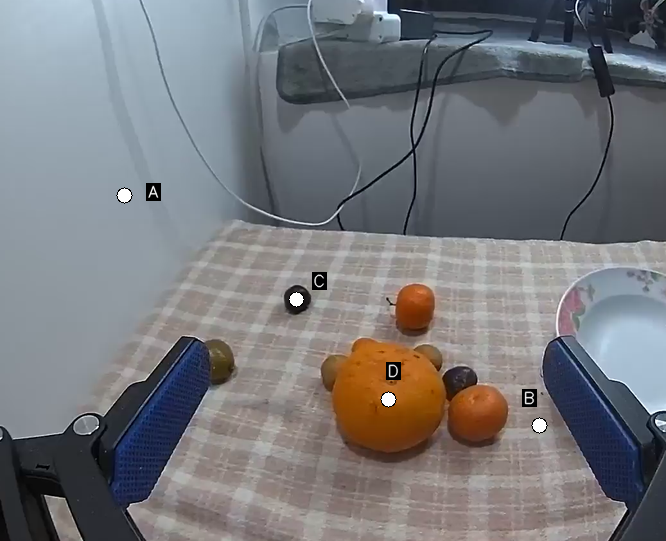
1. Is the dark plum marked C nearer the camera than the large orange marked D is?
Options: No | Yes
No
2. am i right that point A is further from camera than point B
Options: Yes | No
Yes
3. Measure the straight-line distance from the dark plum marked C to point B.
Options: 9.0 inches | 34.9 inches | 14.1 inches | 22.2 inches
9.0 inches
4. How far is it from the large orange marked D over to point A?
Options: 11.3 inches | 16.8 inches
11.3 inches
